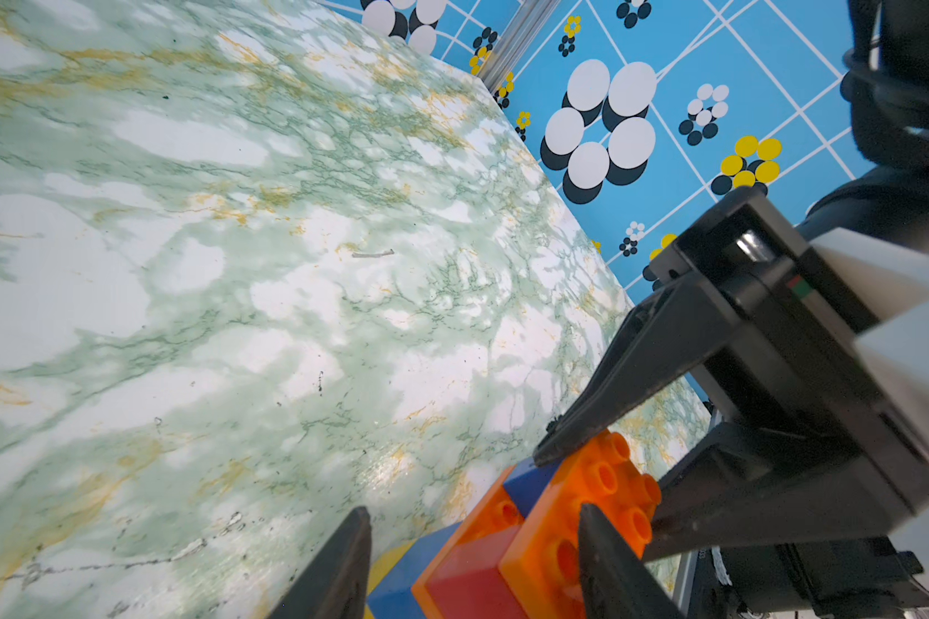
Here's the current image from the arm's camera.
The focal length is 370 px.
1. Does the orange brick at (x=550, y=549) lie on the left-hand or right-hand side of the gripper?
right
